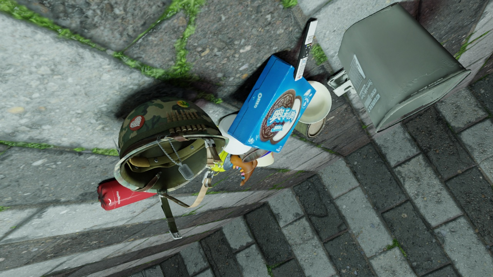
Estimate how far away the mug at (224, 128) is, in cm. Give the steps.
Edges: (223, 117), (240, 154)
Real size ≈ 10.6 cm
Apparent size = √((240 - 223)² + (154 - 117)²) = 41 px
Focal length ≈ 350 px
Distance = focal length × real size / apparent size = 350 × 10.6 / 41 = 90.5 cm
